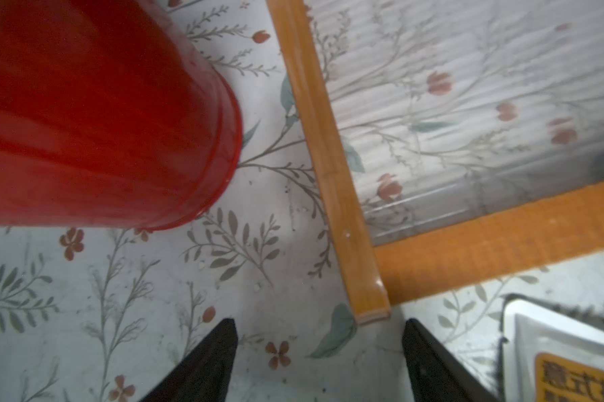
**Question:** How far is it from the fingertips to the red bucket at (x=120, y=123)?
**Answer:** 3.8 inches

